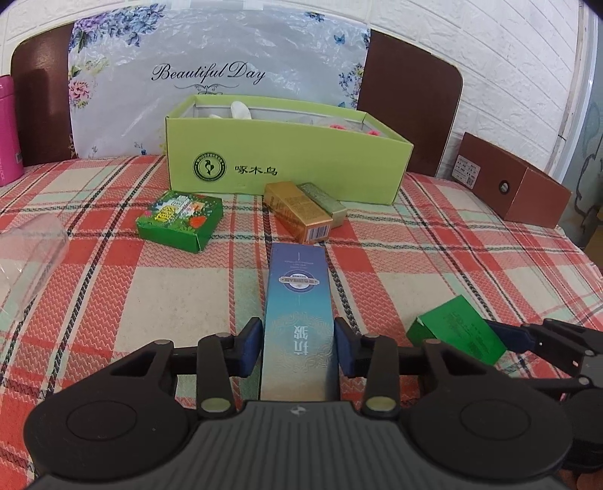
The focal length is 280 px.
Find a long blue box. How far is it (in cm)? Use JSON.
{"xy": [297, 300], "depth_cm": 15.3}
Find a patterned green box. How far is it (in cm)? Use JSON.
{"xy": [180, 218], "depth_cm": 22.4}
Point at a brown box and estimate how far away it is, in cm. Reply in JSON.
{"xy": [515, 185], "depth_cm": 36.7}
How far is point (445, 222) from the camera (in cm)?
35.0
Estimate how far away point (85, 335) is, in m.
0.142
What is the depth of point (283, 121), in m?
0.397
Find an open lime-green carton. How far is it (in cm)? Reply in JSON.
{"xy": [286, 166], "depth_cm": 29.2}
